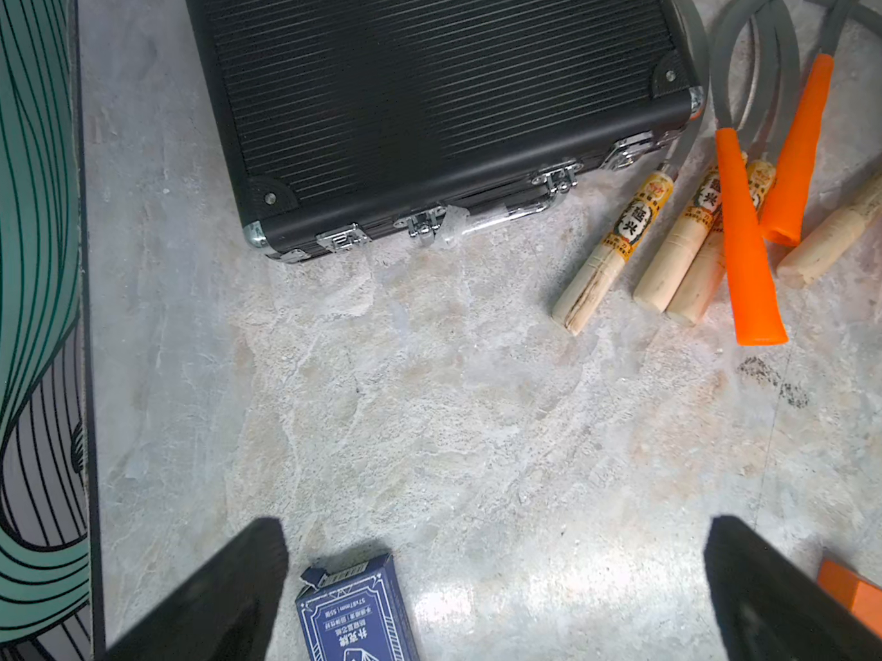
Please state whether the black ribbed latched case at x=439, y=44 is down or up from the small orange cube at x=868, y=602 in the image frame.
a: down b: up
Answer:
b
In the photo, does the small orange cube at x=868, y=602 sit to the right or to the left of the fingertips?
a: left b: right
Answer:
b
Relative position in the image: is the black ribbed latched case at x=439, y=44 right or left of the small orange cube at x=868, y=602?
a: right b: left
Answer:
b
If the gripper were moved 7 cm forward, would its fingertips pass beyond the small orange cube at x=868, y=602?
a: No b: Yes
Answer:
a
